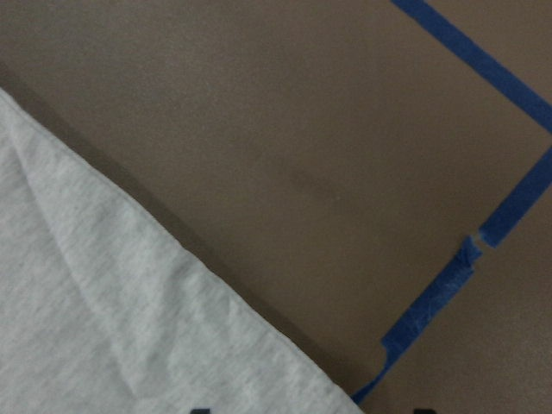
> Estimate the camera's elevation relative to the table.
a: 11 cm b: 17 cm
b
